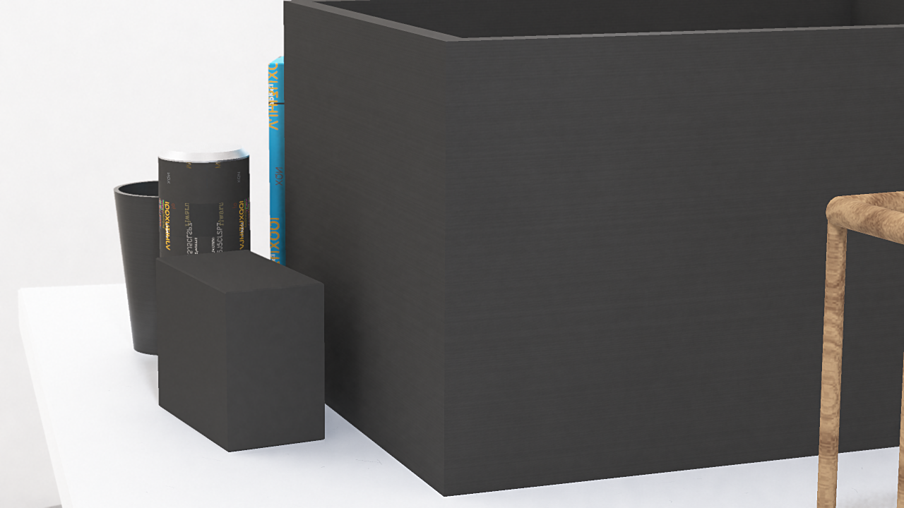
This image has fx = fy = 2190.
distance between the surface at (902,348) and the box seen at (241,348) = 34.3 cm
distance between the surface at (727,358) and the surface at (419,337) = 15.7 cm
distance between the surface at (100,293) and the surface at (215,427) = 39.6 cm
distance between the surface at (324,193) and the surface at (902,461) = 46.1 cm
the surface at (100,293)-the surface at (727,358) closer to camera = the surface at (727,358)
